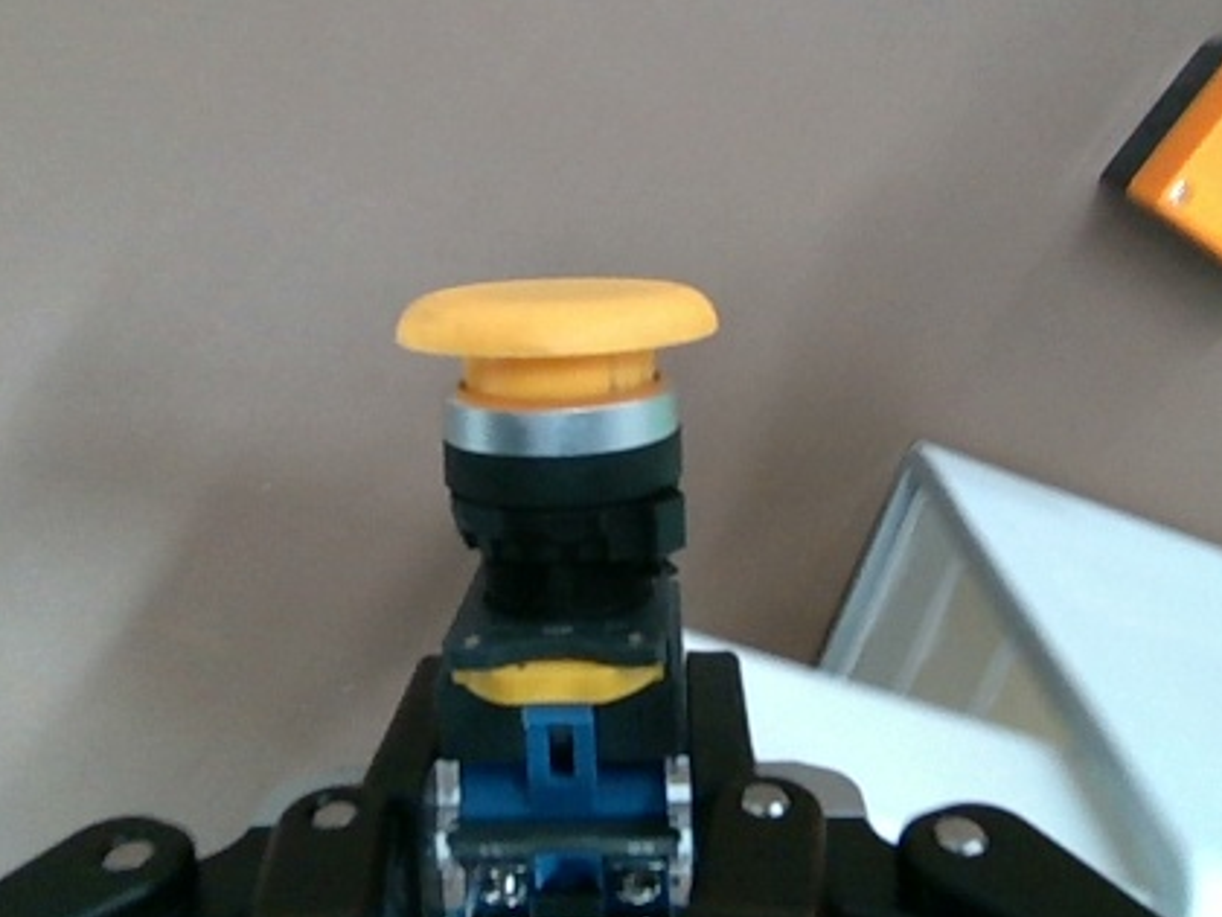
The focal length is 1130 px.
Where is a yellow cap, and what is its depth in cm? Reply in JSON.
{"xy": [568, 342], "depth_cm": 13.0}
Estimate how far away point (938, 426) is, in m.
0.510
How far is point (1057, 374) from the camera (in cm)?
50.1
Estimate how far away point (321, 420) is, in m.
0.519
